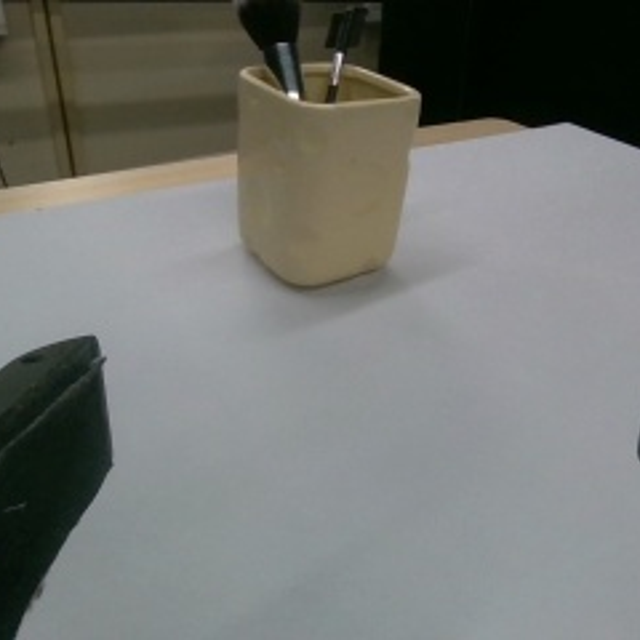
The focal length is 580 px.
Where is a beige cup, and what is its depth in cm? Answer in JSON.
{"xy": [324, 153], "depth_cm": 29.0}
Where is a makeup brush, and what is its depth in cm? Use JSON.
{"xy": [281, 41], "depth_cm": 31.5}
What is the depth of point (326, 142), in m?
0.287
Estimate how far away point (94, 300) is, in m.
0.319
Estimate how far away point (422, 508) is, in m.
0.223
